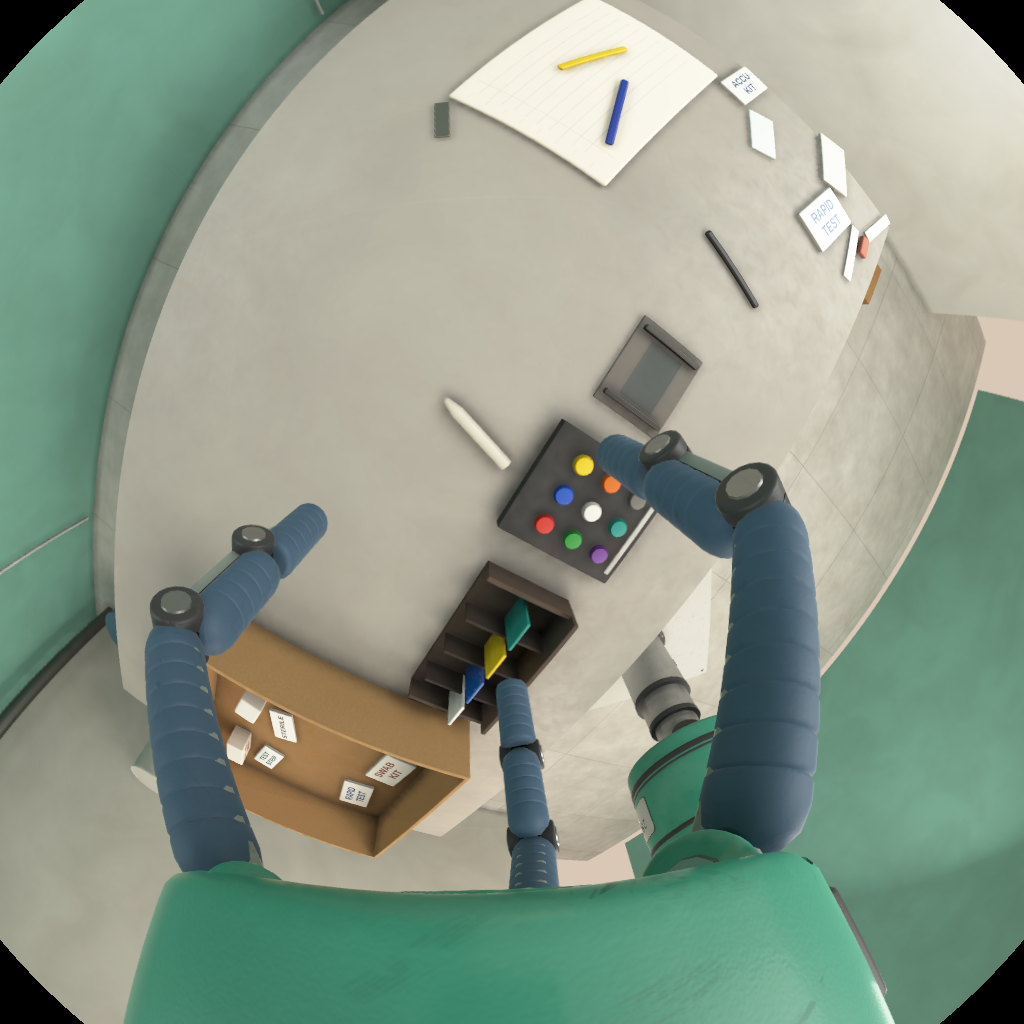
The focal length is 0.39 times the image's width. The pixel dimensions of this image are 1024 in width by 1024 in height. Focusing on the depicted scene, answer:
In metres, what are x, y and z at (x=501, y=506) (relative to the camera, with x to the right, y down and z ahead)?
(-0.014, -0.007, 0.529)

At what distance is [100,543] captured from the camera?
1230mm

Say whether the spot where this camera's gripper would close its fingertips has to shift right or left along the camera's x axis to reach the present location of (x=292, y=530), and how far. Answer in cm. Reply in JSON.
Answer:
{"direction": "left", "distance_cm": 6.1}

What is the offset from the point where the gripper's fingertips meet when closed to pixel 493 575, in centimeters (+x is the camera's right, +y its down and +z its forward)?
(-1.0, 6.0, 35.4)

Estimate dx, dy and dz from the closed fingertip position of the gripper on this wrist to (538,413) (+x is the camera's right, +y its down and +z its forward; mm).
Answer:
(47, -146, 325)

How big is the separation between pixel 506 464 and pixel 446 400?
10.8cm

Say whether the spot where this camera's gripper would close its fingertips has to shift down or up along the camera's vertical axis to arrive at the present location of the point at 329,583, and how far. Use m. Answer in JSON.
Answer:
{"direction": "down", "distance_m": 0.083}

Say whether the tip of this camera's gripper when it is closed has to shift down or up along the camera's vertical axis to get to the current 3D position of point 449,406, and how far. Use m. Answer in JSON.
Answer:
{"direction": "up", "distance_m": 0.149}

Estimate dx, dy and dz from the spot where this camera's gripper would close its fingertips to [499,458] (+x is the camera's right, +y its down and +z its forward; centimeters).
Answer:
(-0.1, -8.8, 32.5)

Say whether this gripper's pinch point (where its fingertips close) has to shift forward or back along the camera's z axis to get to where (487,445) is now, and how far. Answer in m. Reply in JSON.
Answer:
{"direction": "forward", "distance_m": 0.318}

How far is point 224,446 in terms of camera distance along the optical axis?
0.464m

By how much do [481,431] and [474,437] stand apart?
0.011 metres

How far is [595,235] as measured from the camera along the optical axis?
414 mm

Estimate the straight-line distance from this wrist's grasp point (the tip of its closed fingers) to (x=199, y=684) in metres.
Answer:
0.117

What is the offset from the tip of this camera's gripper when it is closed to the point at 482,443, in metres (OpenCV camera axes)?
(-0.022, -0.106, 0.317)

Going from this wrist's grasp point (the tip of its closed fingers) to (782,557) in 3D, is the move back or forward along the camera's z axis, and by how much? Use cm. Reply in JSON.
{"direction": "back", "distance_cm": 11.0}

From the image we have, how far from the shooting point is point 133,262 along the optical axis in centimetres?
78.7

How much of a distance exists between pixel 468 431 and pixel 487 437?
0.96 inches

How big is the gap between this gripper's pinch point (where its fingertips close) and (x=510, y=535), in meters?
0.380

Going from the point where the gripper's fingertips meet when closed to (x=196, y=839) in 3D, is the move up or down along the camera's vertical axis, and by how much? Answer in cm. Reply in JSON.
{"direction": "down", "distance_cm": 2.5}
